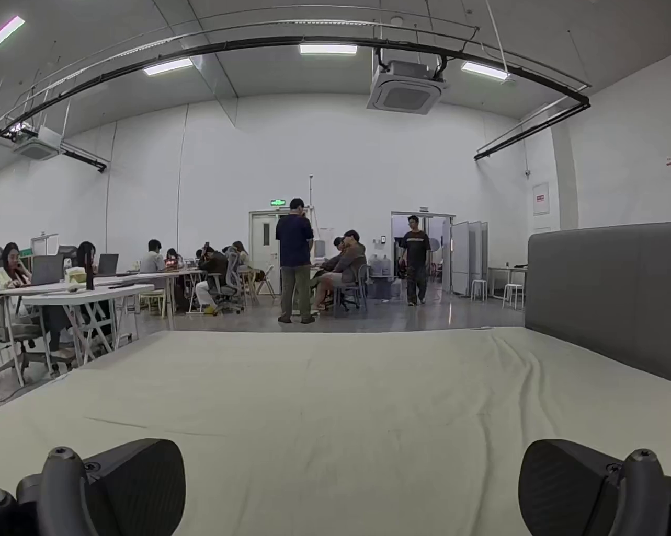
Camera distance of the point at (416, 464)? approx. 42.0 centimeters
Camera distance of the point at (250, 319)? approx. 438.4 centimeters
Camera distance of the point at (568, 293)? approx. 105.9 centimeters
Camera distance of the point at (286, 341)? approx. 127.3 centimeters
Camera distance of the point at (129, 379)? approx. 74.5 centimeters
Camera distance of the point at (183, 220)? approx. 706.6 centimeters
